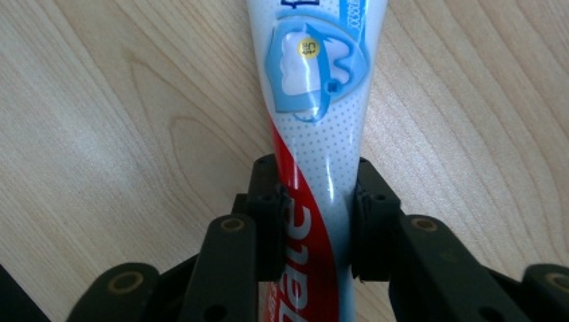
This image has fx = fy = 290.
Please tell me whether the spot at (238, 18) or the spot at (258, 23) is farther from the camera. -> The spot at (238, 18).
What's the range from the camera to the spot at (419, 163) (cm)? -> 11.9 centimetres.
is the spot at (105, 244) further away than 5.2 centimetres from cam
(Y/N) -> Y.
